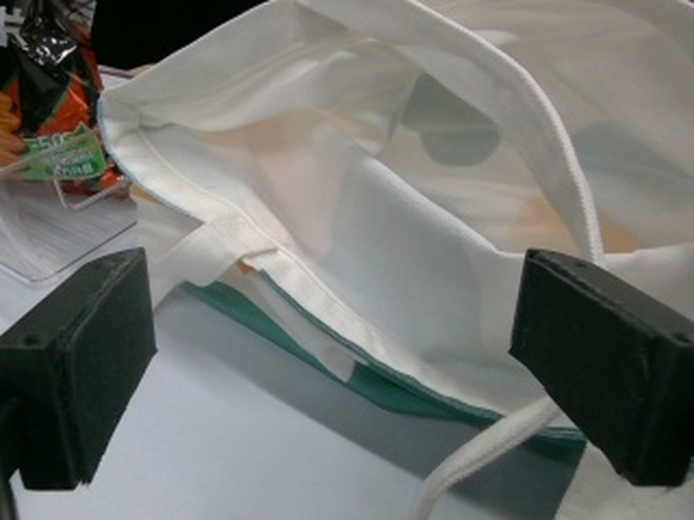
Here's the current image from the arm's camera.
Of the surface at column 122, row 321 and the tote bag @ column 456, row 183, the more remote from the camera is the tote bag @ column 456, row 183.
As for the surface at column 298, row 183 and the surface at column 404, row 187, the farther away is the surface at column 298, row 183.
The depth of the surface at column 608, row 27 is 20.4 centimeters.
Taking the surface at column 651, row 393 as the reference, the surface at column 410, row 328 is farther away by 13.7 centimeters.
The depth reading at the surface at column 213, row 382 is 22.4 centimeters.
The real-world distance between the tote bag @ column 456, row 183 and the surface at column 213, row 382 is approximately 19.5 centimeters.
